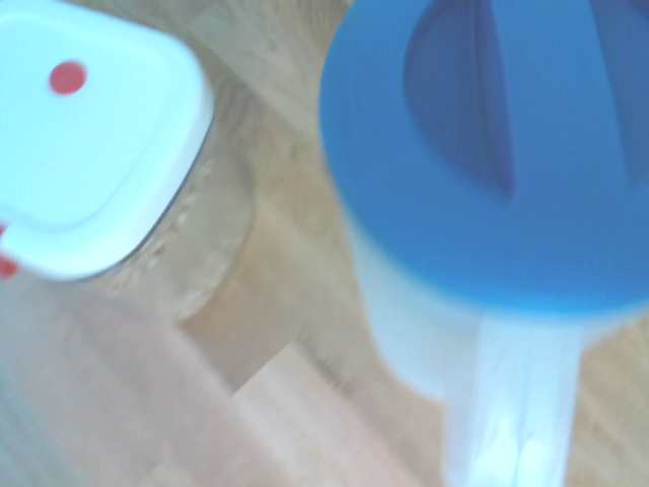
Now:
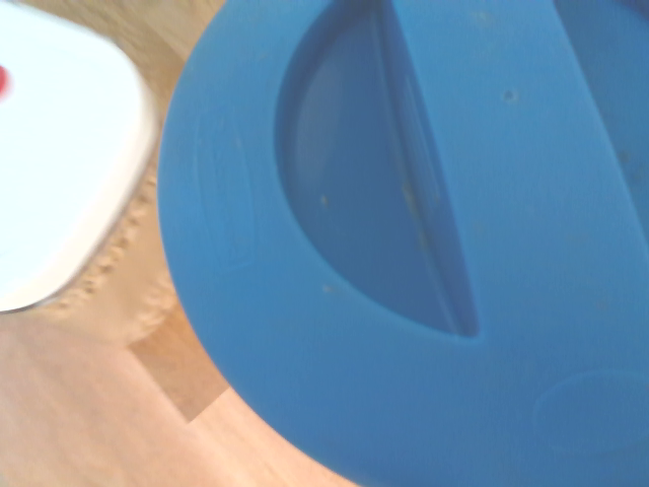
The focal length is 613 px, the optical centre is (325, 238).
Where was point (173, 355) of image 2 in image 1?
[217, 334]
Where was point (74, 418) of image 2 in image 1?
[125, 392]
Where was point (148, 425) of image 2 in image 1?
[194, 399]
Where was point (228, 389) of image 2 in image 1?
[268, 365]
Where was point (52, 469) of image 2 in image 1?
[105, 439]
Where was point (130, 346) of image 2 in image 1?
[178, 324]
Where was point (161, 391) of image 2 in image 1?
[206, 367]
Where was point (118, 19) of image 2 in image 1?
[164, 28]
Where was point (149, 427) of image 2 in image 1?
[195, 401]
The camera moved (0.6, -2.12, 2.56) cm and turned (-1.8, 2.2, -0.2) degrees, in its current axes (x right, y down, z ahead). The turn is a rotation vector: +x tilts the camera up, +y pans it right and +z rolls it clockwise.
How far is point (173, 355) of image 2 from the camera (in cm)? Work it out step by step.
Same point in image 1: (217, 334)
Lens distortion: small
Without the rotation = (217, 334) rotated by (1.8, -2.2, 0.2) degrees = (193, 315)
Disparity in y = 315 - 355 = -40 px
Pixels from centre = 315 - 238 = 77 px
Depth = (focal length · move down - pixels from centre · move ahead) / disparity = (613 · (-2.12) - 77 · 2.56) / (-40) = (-1299.56 - 197.12) / (-40) = -1496.68 / (-40) = 37.4 cm
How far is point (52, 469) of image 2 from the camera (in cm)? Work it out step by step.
Same point in image 1: (105, 439)
Lens distortion: small
Without the rotation = (105, 439) rotated by (1.8, -2.2, 0.2) degrees = (80, 420)
Disparity in y = 420 - 469 = -49 px
Pixels from centre = 420 - 238 = 182 px
Depth = (focal length · move down - pixels from centre · move ahead) / disparity = (613 · (-2.12) - 182 · 2.56) / (-49) = (-1299.56 - 465.92) / (-49) = -1765.48 / (-49) = 36.0 cm
